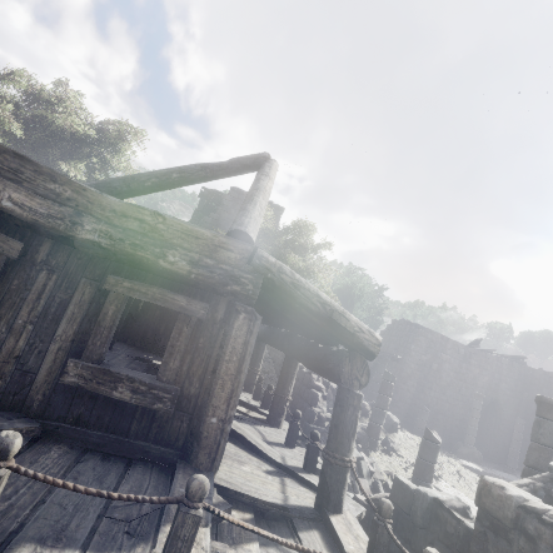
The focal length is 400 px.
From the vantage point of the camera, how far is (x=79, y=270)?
5.59m

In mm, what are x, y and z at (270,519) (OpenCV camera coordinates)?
(-28, 3175, 5595)

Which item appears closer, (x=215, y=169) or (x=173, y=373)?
(x=173, y=373)

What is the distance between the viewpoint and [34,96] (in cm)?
2075

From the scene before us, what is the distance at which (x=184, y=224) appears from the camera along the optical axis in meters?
5.89

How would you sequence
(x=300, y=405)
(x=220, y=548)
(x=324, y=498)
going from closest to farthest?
1. (x=220, y=548)
2. (x=324, y=498)
3. (x=300, y=405)

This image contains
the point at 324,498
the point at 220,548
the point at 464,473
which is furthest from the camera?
the point at 464,473

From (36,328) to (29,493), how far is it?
2.03 meters

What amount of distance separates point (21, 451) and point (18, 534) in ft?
4.53

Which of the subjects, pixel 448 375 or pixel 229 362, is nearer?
pixel 229 362

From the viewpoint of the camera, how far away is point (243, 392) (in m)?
14.3

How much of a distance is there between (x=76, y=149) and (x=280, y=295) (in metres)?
18.6

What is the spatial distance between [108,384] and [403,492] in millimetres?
5370

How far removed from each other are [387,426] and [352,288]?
25.1 m

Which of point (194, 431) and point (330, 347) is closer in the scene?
point (194, 431)

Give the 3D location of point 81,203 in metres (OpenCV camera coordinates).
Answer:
(-2.56, -1.00, 5.66)

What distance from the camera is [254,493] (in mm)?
5725

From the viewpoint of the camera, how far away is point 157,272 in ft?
18.8

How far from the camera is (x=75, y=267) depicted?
559 cm

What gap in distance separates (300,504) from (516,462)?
24.1 metres

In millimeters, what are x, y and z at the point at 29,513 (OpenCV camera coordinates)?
(-2030, 1964, 3816)

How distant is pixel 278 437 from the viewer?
953 cm

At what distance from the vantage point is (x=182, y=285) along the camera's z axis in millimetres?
5812
